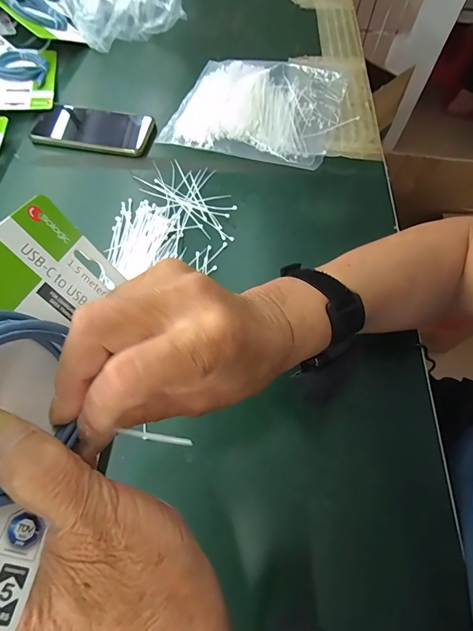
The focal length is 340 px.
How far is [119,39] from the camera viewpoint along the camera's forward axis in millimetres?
579

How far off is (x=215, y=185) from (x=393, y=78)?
987 millimetres

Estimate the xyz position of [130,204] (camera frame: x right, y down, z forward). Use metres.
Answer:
(-0.133, -0.140, 0.430)

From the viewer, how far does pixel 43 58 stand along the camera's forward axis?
1.787ft

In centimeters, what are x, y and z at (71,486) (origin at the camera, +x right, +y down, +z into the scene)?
(-6.6, 6.9, 13.7)

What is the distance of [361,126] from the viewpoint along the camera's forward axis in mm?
490

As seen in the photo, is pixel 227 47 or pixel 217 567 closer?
pixel 217 567

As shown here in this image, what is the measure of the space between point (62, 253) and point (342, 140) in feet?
1.42

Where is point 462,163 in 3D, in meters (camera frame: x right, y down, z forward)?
(0.570, -0.383, 0.861)

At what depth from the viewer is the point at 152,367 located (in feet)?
0.45

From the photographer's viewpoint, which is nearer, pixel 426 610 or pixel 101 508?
pixel 101 508

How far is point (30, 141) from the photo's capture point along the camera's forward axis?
47.4 centimetres

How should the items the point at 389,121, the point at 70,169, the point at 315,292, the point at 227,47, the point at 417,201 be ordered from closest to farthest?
the point at 315,292
the point at 70,169
the point at 227,47
the point at 417,201
the point at 389,121

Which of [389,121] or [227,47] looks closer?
[227,47]

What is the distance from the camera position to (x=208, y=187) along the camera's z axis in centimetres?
44.6

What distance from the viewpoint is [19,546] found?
0.14 metres

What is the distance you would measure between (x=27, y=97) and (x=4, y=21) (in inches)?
9.48

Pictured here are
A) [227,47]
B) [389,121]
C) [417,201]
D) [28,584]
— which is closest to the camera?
[28,584]

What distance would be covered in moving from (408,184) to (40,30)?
895 millimetres

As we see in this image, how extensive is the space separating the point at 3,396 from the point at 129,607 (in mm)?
102

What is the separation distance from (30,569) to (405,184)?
109.6 centimetres

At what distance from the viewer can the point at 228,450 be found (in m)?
0.32

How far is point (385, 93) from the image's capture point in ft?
3.32
